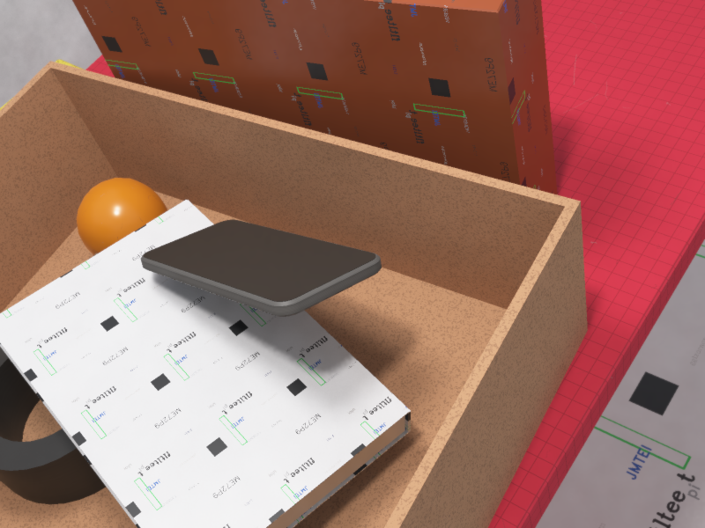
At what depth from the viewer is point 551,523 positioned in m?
1.26

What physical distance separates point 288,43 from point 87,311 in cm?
20.1

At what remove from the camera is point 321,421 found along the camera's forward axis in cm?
50.6

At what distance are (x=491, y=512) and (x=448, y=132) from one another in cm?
21.6

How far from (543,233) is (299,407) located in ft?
0.54

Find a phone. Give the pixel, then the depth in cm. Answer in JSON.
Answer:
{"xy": [262, 266], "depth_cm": 50.4}

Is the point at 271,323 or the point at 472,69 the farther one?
the point at 271,323

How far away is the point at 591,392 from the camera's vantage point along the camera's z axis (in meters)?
0.54

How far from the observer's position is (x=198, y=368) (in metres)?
0.53

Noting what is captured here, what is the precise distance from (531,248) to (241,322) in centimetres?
17.6

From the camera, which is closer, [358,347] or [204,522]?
[204,522]

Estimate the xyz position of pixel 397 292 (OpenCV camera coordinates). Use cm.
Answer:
(2.9, 1.9, 61.1)

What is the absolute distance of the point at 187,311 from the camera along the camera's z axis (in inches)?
21.91

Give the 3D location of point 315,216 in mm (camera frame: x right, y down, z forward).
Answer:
(-25, -32, 622)

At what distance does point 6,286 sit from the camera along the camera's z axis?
0.68 metres

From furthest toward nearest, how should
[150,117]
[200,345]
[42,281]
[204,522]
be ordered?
[42,281], [150,117], [200,345], [204,522]

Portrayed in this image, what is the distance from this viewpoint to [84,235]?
0.65 metres

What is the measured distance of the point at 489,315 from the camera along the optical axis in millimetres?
584
